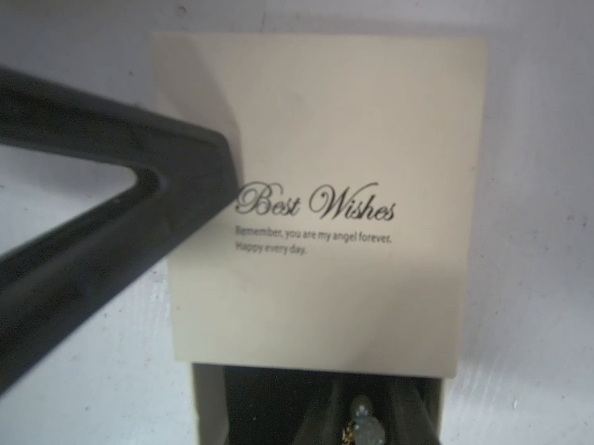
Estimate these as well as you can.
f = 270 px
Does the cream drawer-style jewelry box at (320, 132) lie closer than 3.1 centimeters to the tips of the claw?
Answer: Nope.
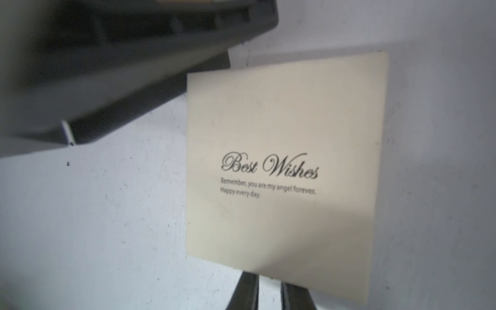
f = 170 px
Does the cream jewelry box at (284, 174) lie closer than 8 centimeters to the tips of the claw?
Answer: Yep.
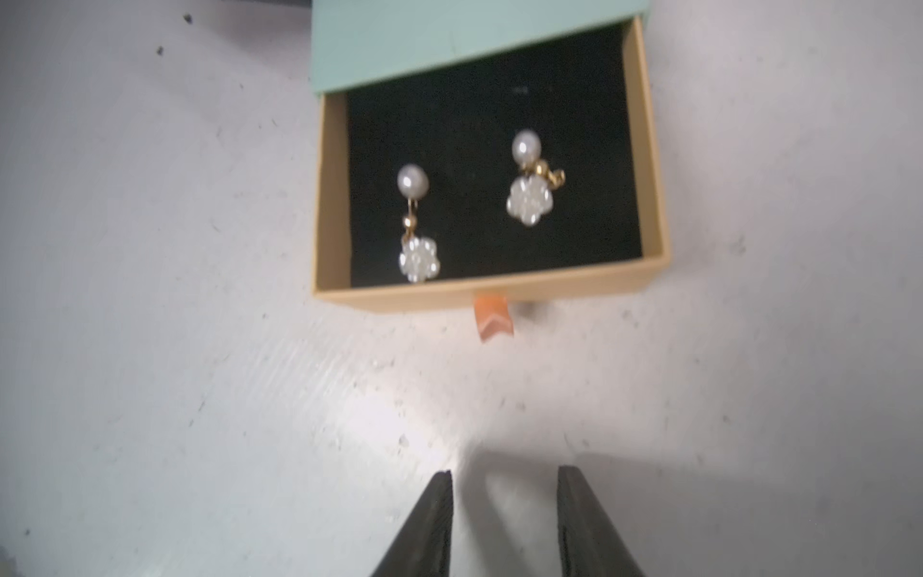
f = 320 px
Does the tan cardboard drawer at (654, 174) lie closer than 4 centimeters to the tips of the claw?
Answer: Nope.
